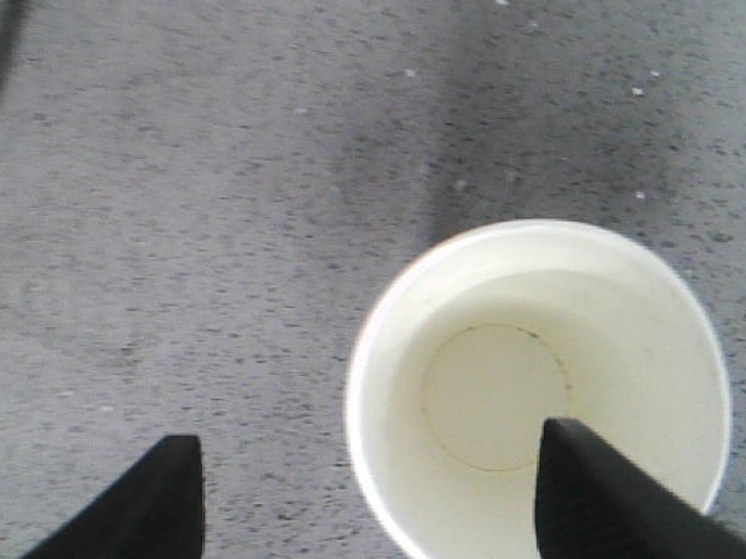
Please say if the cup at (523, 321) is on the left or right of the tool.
right

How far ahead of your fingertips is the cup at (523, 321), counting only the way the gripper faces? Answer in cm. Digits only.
14.9

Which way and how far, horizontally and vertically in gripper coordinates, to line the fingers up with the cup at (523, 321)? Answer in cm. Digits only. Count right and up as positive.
6.0, -4.1

